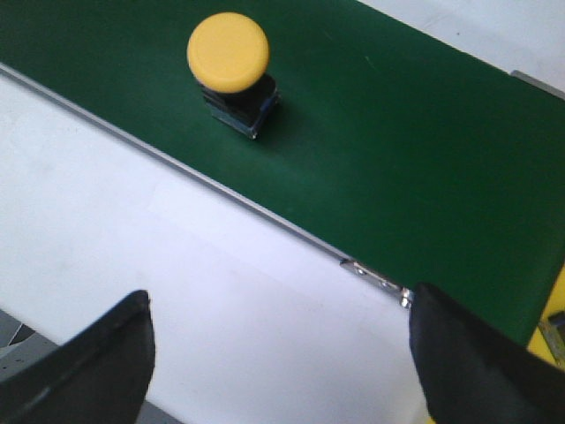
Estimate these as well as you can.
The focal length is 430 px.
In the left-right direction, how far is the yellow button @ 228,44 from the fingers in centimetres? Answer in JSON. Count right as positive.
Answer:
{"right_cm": -3}
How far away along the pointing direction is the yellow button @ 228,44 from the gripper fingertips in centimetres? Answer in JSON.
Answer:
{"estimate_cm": 11}
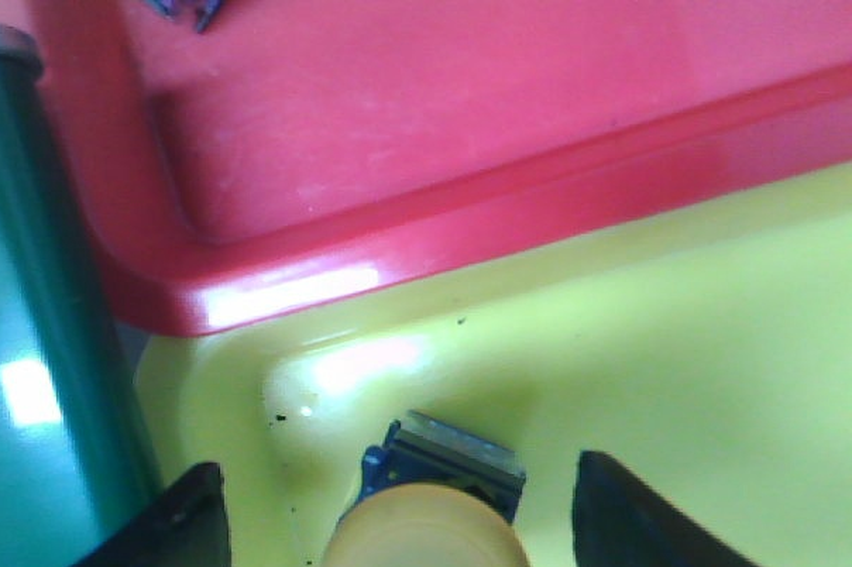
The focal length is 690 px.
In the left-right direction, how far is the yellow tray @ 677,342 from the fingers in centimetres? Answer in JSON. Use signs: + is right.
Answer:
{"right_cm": 7}
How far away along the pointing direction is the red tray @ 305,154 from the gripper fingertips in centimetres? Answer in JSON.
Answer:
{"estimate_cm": 10}
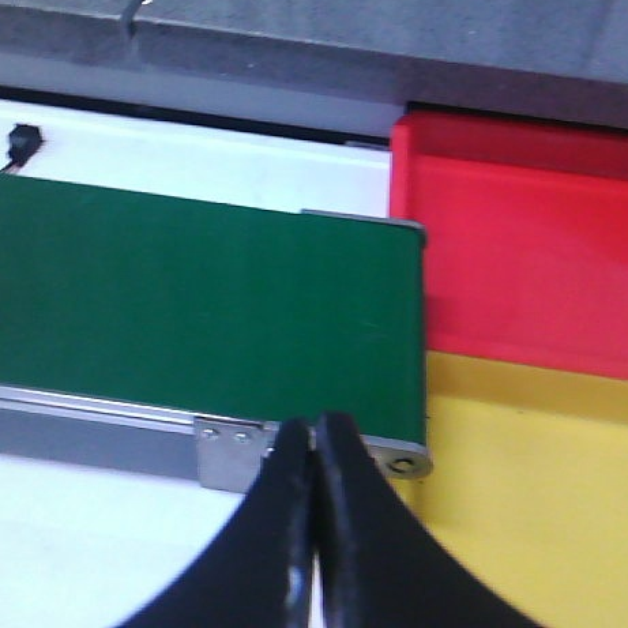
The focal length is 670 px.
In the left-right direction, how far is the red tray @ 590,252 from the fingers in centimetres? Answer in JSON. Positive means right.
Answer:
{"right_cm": 20}
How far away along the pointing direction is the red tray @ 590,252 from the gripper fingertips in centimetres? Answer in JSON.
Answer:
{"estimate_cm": 39}
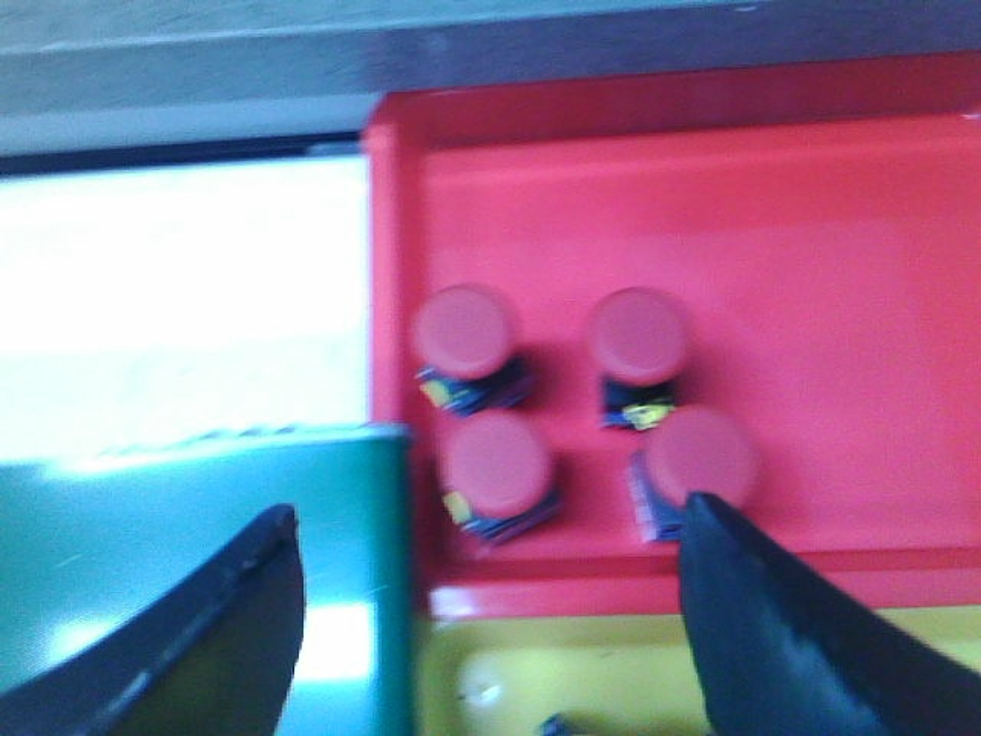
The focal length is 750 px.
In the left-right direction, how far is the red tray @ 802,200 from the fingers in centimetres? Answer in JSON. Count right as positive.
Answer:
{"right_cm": 15}
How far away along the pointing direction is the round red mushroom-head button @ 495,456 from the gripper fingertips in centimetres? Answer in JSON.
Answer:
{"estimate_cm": 13}
